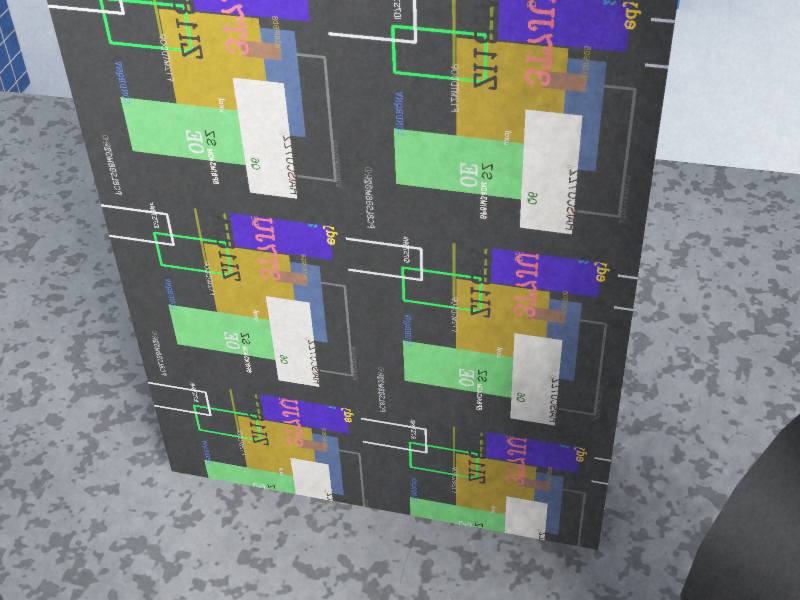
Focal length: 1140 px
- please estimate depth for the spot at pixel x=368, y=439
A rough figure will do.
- ~47 cm.
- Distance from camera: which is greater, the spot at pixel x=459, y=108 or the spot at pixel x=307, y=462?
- The spot at pixel x=307, y=462.
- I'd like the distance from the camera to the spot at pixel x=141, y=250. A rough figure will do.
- ~43 cm.
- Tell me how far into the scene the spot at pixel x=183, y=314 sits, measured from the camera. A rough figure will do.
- ~45 cm.
